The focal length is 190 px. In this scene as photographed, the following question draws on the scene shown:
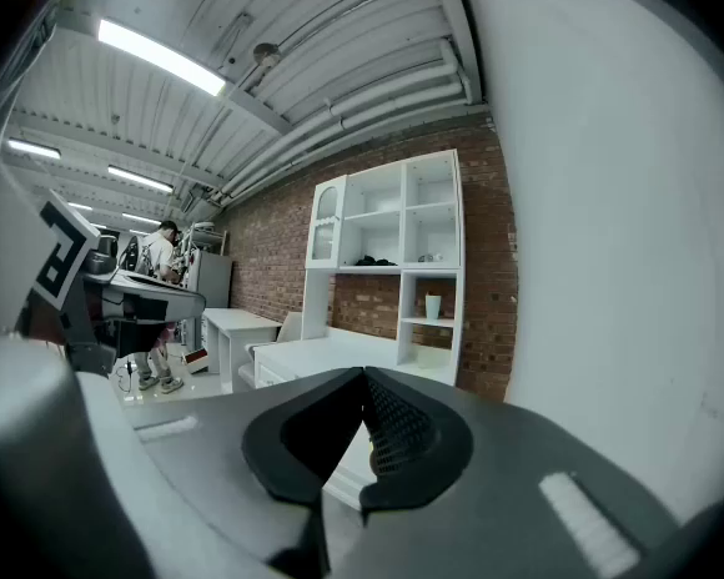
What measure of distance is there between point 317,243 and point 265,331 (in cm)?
98.9

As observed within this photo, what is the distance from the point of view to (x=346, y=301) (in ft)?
4.88

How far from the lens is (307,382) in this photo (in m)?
0.09

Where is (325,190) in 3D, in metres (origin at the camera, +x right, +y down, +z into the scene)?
(-0.272, -0.719, 1.257)

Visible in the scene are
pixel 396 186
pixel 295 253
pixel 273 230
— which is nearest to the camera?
pixel 396 186

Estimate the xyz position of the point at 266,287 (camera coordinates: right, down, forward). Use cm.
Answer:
(-112.2, -1.5, 209.1)

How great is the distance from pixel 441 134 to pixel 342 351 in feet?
5.74

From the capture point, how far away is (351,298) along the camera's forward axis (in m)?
1.47

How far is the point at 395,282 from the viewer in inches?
50.50

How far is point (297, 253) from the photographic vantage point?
1.83 meters

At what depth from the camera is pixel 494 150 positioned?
3.052 ft

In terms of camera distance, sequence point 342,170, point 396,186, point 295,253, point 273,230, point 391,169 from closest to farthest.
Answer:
1. point 391,169
2. point 396,186
3. point 342,170
4. point 295,253
5. point 273,230

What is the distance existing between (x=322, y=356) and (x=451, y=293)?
83.9 centimetres

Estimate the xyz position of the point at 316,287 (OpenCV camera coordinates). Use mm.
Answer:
(-340, -13, 1387)

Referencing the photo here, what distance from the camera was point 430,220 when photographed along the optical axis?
1027mm

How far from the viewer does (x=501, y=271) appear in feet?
3.07

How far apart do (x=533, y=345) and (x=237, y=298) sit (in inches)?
125.00

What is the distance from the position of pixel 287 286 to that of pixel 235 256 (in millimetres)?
1555

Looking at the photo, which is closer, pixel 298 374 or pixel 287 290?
pixel 298 374

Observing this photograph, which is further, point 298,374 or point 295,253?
point 295,253

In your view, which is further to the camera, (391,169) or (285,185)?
(285,185)

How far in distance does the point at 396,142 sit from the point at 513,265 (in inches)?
52.54

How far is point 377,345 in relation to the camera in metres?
1.23
